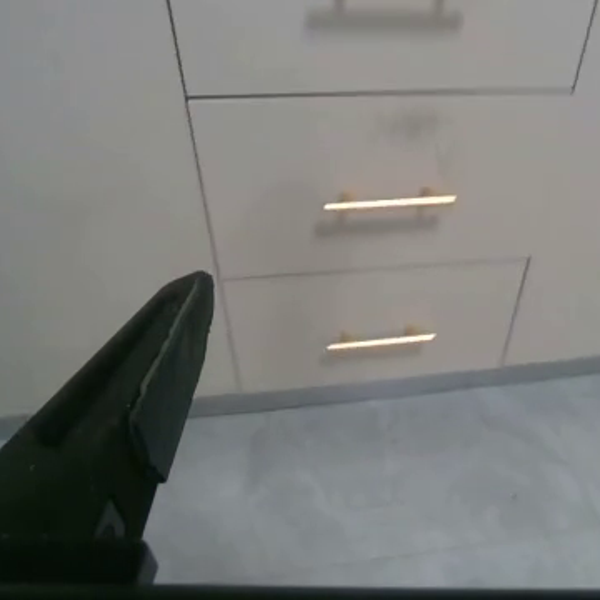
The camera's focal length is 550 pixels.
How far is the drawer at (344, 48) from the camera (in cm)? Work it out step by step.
True span ≈ 40.5 cm
Edge pixels: (180, 48), (582, 48)
Span in pixels = 582 − 180 = 402 px
Depth = focal length × true span / span in pixels = 550 × 40.5 / 402 = 55.4 cm
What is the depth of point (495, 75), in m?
0.577
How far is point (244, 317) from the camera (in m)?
0.731
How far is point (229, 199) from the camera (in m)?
0.613
